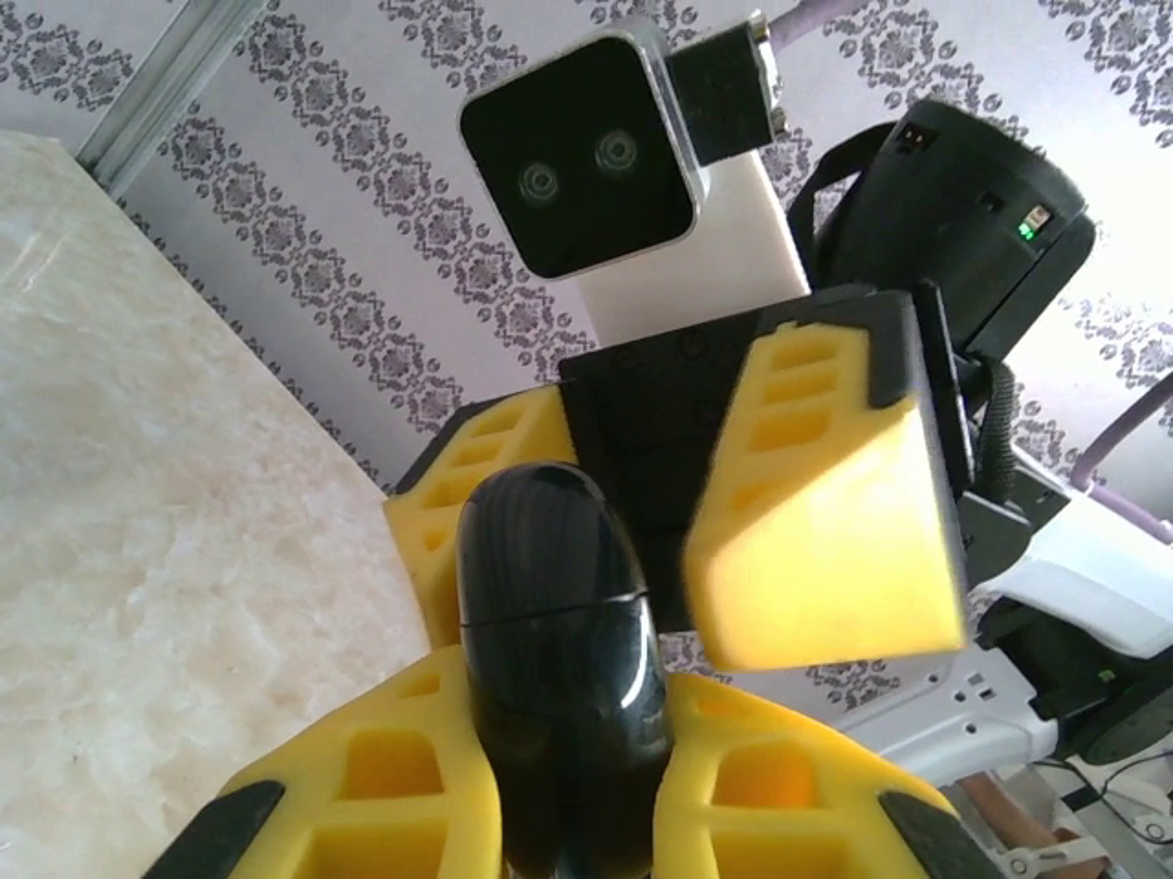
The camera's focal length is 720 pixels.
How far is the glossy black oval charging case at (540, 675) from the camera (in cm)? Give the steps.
Actual size ~ 1.9 cm
Edge pixels: (470, 685), (660, 660)
Size in pixels = sqrt((660 - 470)**2 + (685 - 660)**2) = 192 px
Distance from the camera = focal length * actual size / size in pixels = 720 * 1.9 / 192 = 7.1 cm
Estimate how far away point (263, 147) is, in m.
0.73
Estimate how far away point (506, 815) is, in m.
0.07
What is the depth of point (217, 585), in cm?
46.2
